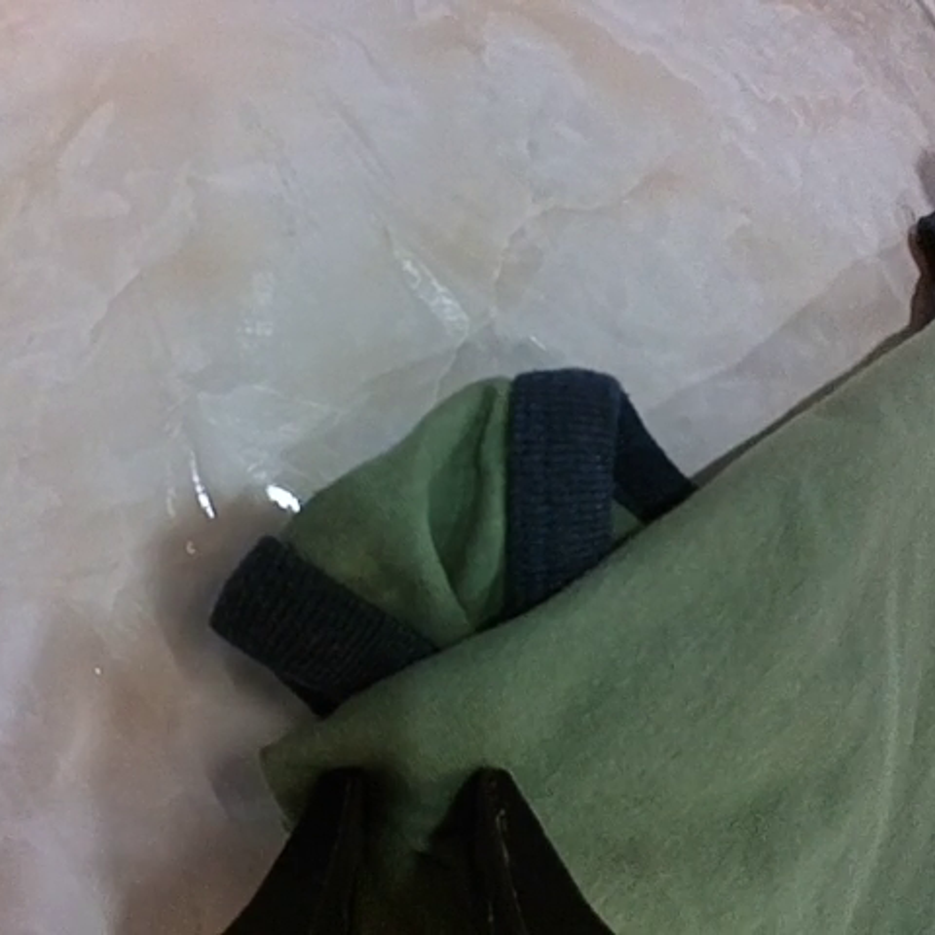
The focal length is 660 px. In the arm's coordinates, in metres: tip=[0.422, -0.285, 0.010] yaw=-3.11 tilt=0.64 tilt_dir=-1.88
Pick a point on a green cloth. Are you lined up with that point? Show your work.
Green cloth: at (768, 725)
Spot straight below the gripper: (418, 801)
Offset right in the picture ≈ 0.066 m
Offset up in the picture ≈ 0.005 m
Picture right, in the arm's axes = (cos(yaw), sin(yaw)) = (cos(-3.11), sin(-3.11)) = (-1.000, -0.032)
Picture up, in the arm's axes = (-sin(yaw), cos(yaw)) = (0.032, -1.000)
Move = offset right × picture right + offset up × picture up = 0.066 × (-1.000, -0.032) + 0.005 × (0.032, -1.000) = (-0.066, -0.007) m
Goal = tip + move = (0.422, -0.285) + (-0.066, -0.007) = (0.356, -0.292) m
Length of the move = √((-0.066)² + (-0.007)²) = 0.066 m
Lined up (within 0.02 m)? 0.066 ≥ 0.02, so no
